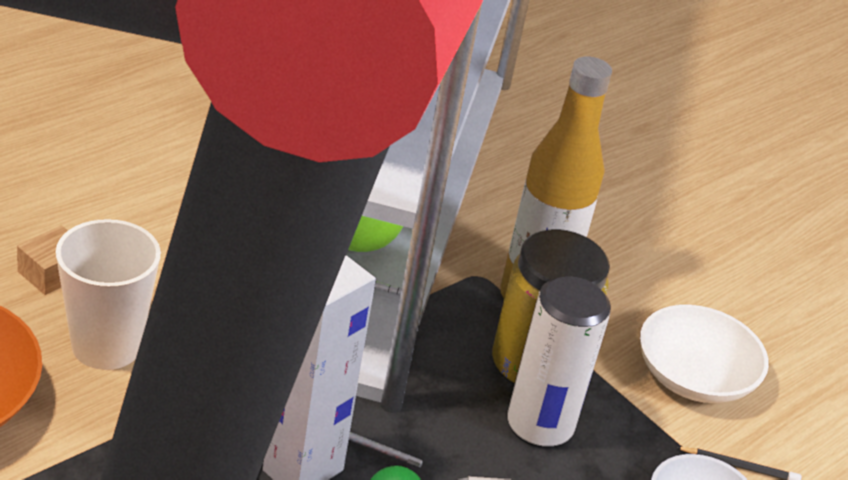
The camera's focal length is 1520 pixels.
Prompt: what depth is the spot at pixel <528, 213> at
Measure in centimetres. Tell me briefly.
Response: Somewhere near 123.3 cm.

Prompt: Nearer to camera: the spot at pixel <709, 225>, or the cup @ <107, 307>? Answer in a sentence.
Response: That's the cup @ <107, 307>.

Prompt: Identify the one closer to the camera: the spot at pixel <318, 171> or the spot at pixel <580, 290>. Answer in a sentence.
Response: The spot at pixel <318, 171> is nearer the lens.

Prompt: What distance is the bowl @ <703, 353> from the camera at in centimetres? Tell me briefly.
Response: 127.4 cm or so.

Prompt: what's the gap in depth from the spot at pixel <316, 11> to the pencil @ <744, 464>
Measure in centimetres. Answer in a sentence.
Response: It's 62.5 cm deeper.

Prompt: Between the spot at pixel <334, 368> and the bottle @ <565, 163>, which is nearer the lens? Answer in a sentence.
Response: The nearer one is the spot at pixel <334, 368>.

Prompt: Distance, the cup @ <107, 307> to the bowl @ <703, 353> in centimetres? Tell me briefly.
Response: Best guess: 49.5 cm.

